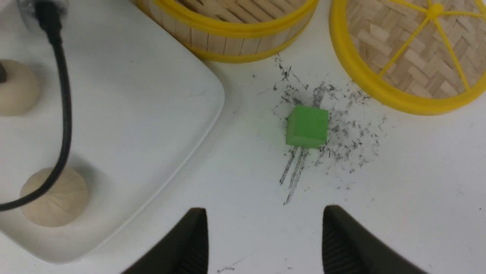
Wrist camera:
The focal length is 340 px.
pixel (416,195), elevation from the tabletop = 0.0 cm
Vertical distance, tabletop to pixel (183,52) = 2.1 cm
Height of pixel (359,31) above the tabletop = 2.3 cm
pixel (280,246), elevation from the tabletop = 0.0 cm
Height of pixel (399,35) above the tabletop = 3.3 cm
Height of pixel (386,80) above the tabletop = 2.0 cm
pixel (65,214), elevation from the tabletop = 3.7 cm
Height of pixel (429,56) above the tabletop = 3.2 cm
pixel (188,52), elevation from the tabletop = 2.4 cm
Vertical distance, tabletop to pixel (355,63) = 1.8 cm
